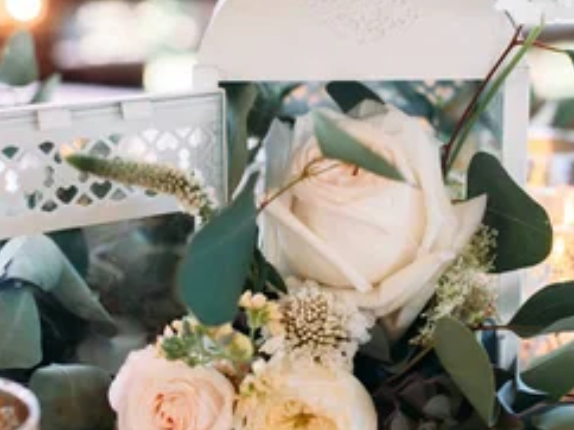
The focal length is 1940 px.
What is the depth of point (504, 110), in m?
0.726
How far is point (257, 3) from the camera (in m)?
0.692
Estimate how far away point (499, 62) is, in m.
0.703
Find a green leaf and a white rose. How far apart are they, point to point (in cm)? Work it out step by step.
Green leaf: pixel (221, 260), depth ≈ 60.7 cm
White rose: pixel (371, 217), depth ≈ 65.5 cm
Gap in the image plane ≈ 5.0 cm
Depth gap = 65.5 − 60.7 = 4.8 cm
Straight-line distance = √(gap in the image plane² + depth gap²) = √(5.0² + 4.8²) = 6.9 cm
